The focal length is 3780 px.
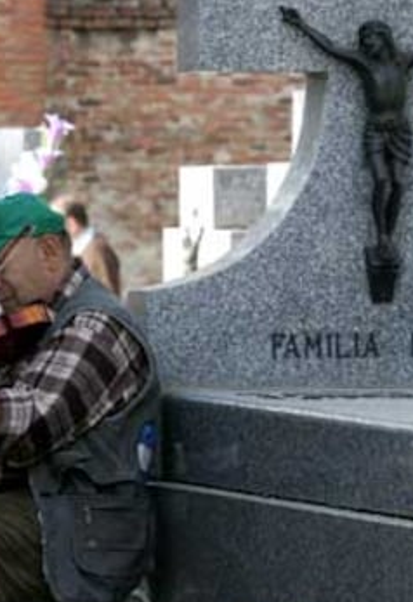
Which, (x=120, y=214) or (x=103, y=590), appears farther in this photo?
(x=120, y=214)

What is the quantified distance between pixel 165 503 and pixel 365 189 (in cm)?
117

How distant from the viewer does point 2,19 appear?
2591 cm

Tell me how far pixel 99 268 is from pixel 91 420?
1211 cm

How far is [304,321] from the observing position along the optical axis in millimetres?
10215

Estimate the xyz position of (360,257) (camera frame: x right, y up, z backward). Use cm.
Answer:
(42, 12, -1030)

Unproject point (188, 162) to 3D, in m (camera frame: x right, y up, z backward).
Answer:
(-0.13, 0.99, -26.88)

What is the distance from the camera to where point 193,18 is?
1023cm

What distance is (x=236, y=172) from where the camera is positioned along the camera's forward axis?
19.5m

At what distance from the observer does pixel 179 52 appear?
10447 mm

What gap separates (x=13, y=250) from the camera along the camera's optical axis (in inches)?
375

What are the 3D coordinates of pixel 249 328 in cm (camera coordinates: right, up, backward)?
(11, -7, -1010)

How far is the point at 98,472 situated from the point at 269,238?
3.71 feet

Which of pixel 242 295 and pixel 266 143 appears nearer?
pixel 242 295

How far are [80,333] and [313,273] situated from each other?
1098 millimetres

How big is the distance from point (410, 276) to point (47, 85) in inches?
634

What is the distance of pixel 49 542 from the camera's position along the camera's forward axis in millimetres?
9244

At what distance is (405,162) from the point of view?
408 inches

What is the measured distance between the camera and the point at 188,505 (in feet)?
31.5

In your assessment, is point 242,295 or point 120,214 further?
point 120,214

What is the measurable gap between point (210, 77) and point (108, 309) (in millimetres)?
18047
